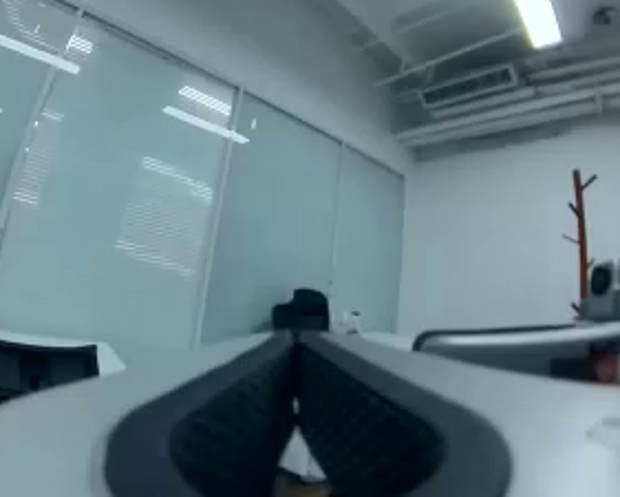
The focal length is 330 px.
What depth would a depth sensor at the camera report for the spot at pixel column 208, row 20? Tell me briefly.

About 1.98 m from the camera.

The spot at pixel column 373, row 82 vs the chair at pixel column 1, row 369: is the first one nearer the camera?

no

How far is the spot at pixel column 285, row 188 from me, looking through this camera? Tell me briefly.

Around 2.64 m.

